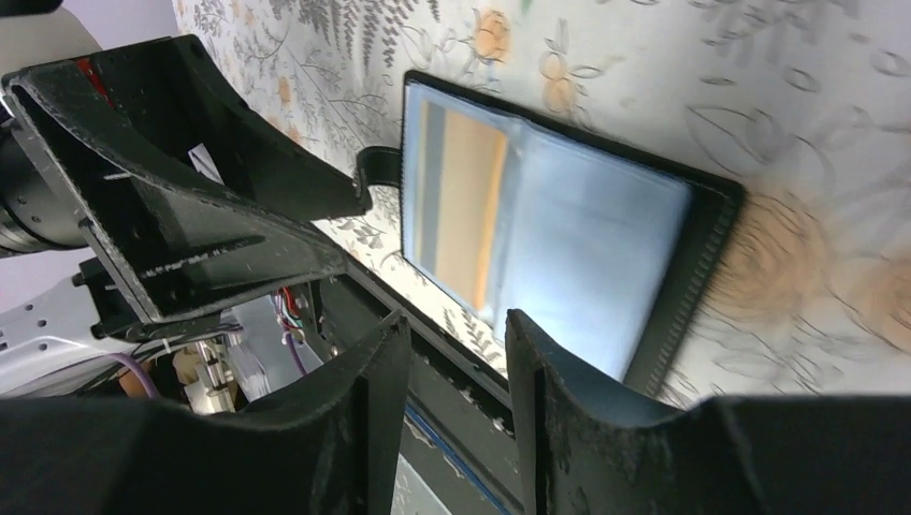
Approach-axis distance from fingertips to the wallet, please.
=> About 1.3 inches, forward only.
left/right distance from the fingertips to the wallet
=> 1.5 inches right to line up with the wallet.
